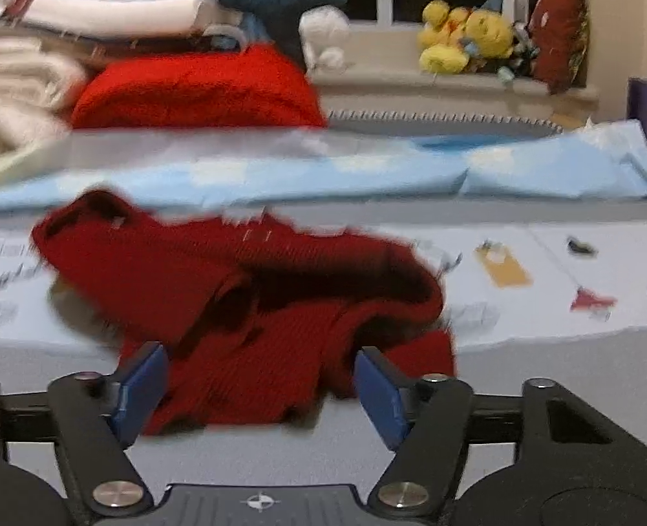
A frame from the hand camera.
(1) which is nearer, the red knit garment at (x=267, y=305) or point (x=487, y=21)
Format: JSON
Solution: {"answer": "red knit garment at (x=267, y=305)"}
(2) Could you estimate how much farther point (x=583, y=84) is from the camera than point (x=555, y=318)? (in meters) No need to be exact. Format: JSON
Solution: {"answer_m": 0.87}
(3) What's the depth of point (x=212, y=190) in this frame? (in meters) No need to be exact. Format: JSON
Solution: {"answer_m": 0.91}
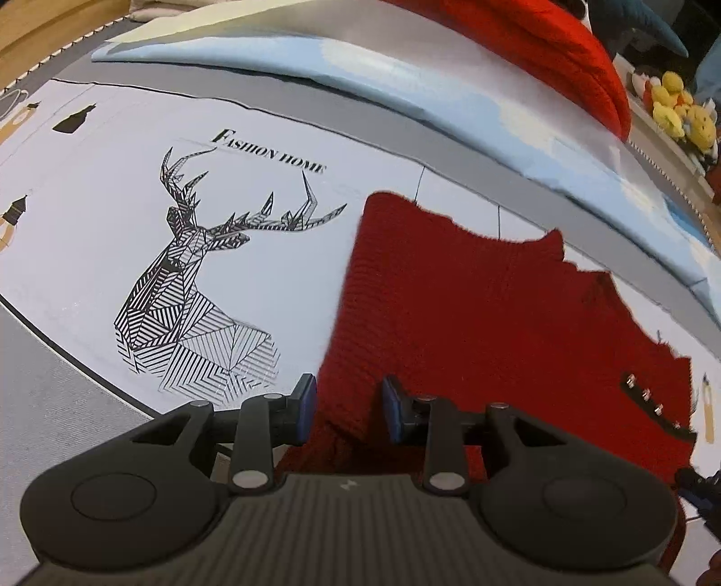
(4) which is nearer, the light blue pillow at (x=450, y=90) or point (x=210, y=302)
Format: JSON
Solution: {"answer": "point (x=210, y=302)"}
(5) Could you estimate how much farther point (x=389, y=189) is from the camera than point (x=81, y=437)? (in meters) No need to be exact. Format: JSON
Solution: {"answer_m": 0.16}
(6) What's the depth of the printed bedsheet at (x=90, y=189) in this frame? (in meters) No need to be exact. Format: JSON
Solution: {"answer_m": 0.24}
